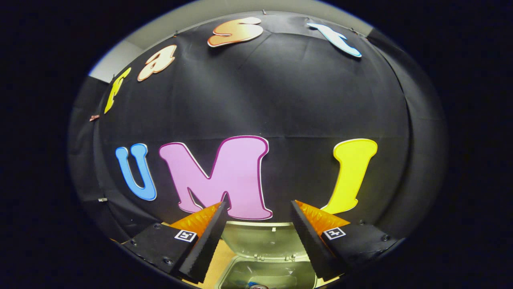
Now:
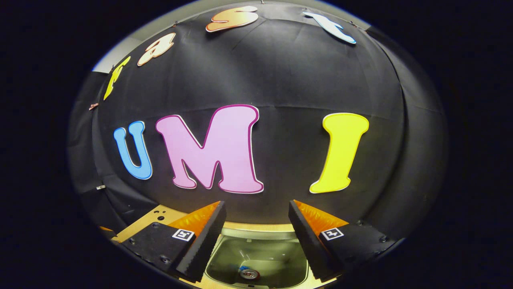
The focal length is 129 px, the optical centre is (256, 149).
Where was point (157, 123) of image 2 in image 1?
[161, 149]
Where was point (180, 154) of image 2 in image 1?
[185, 182]
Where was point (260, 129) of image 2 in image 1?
[270, 161]
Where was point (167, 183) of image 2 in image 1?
[172, 206]
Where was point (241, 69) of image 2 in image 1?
[248, 94]
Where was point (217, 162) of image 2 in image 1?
[225, 192]
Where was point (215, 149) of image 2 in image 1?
[223, 180]
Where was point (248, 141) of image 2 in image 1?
[257, 173]
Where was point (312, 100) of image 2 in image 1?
[323, 128]
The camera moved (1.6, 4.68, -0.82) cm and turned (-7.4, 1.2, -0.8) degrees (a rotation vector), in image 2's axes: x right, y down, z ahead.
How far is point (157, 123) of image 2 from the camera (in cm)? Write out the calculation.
In image 1: (161, 149)
Lens distortion: too large to triangulate
Depth by eye ≈ 32.5 cm
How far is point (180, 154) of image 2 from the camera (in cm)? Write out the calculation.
In image 1: (185, 182)
Lens distortion: too large to triangulate
Depth by eye ≈ 35.7 cm
